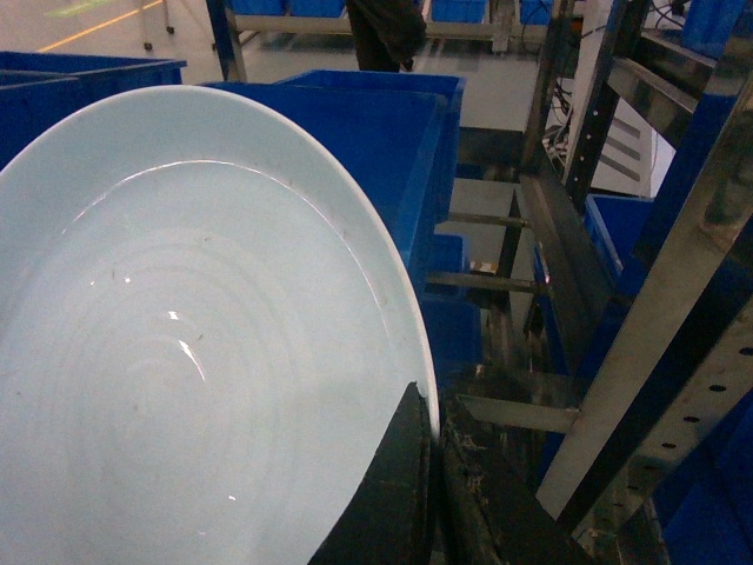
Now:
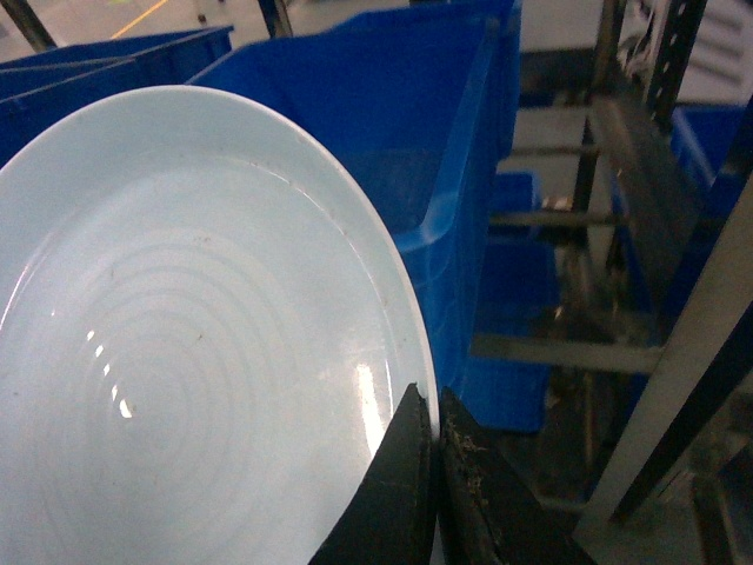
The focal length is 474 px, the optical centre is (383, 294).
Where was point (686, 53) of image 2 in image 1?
[599, 148]
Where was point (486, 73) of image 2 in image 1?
[434, 144]
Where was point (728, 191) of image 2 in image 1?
[637, 273]
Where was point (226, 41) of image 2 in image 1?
[177, 76]
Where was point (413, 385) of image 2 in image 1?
on the gripper
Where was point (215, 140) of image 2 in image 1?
moved
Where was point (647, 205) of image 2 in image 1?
[565, 277]
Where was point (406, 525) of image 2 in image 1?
on the gripper
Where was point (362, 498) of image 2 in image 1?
on the gripper
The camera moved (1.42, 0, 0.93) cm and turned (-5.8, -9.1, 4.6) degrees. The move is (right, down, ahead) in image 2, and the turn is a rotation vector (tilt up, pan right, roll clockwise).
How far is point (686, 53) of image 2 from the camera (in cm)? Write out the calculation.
Same point in image 1: (599, 148)
Lens distortion: small
With the camera's turn undone = (599, 148) rotated by (5.8, 9.1, -4.6) degrees = (693, 54)
Shift in x = 693 - 686 = 7 px, too small to triangulate
Estimated depth: about 85.3 cm
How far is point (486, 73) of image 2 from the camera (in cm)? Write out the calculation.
Same point in image 1: (434, 144)
Lens distortion: small
With the camera's turn undone = (434, 144) rotated by (5.8, 9.1, -4.6) degrees = (500, 77)
Shift in x = 500 - 486 = 14 px
Pixels from centre = 500 - 383 = 117 px
Depth = (focal length * move right - pixels from centre * move ahead) / shift = (474 * 1.42 - 117 * 0.93) / 14 = (673.08 - 108.81) / 14 = 564.27 / 14 = 40.3 cm
